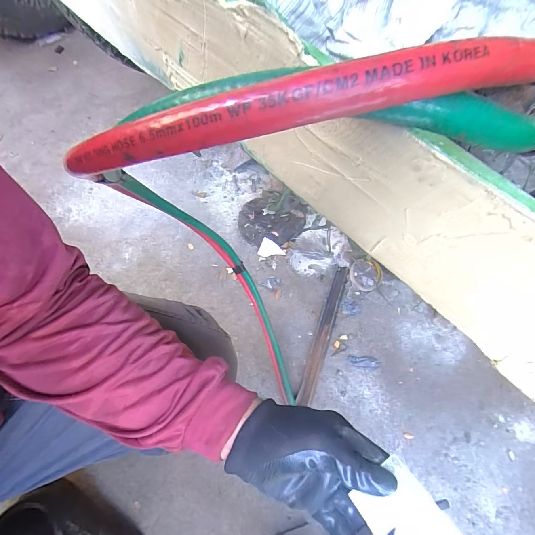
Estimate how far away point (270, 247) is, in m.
0.795
